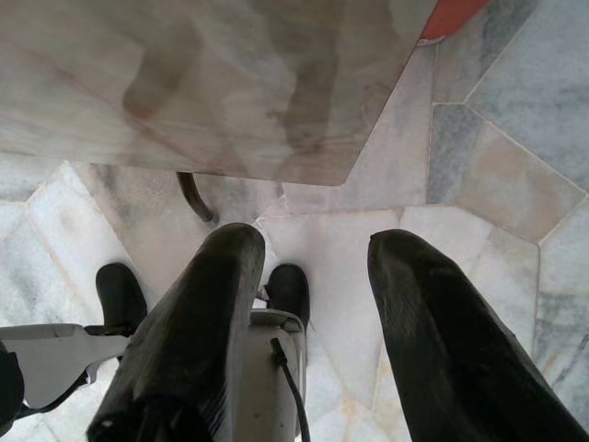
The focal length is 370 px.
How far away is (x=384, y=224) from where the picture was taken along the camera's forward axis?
0.639m

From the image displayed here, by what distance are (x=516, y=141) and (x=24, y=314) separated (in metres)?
0.928

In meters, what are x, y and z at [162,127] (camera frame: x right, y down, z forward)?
(-0.081, -0.056, 0.231)

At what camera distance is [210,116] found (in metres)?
0.207

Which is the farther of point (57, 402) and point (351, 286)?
point (351, 286)

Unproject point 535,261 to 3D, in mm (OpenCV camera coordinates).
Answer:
(415, 73, 631)

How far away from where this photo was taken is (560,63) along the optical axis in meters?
0.612

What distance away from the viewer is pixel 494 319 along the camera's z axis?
0.083 metres

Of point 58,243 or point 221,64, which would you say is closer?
point 221,64

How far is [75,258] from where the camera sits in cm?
67.2

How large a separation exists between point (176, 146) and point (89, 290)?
0.525 meters

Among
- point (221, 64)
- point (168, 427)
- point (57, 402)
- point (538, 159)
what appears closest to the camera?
point (168, 427)

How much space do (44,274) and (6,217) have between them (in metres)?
0.126

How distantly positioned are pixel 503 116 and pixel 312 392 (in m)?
0.577

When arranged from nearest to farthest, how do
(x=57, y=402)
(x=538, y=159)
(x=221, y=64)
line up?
(x=221, y=64) → (x=57, y=402) → (x=538, y=159)

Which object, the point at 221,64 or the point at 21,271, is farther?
the point at 21,271

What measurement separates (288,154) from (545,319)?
0.612 meters

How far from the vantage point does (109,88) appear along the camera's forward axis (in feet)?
0.604

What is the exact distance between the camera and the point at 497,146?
62.4 cm

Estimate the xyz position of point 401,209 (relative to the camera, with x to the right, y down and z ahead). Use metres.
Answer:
(0.187, -0.015, 0.637)

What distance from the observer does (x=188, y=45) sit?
0.145 metres

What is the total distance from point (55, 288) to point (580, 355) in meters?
0.933

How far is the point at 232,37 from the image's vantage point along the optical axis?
13.6cm
